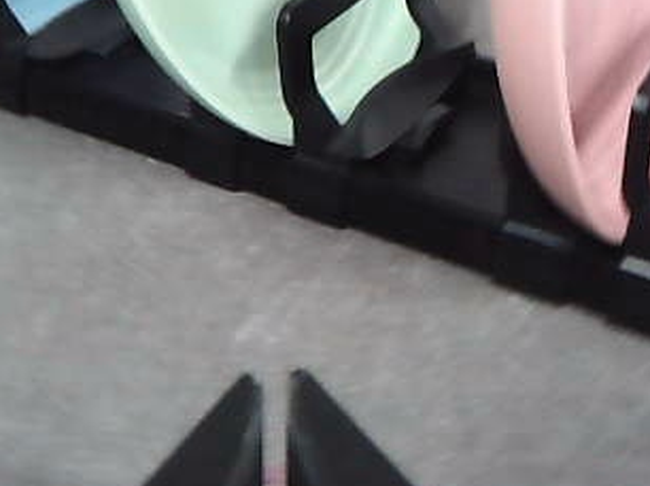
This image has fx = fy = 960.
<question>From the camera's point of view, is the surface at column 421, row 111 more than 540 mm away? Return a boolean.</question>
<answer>False</answer>
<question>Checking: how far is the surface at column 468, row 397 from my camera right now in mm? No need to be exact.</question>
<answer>282 mm.</answer>
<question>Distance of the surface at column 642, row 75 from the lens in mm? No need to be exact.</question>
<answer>359 mm.</answer>
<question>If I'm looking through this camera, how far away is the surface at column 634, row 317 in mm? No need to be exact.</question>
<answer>299 mm.</answer>
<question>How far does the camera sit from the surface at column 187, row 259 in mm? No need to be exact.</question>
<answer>332 mm.</answer>
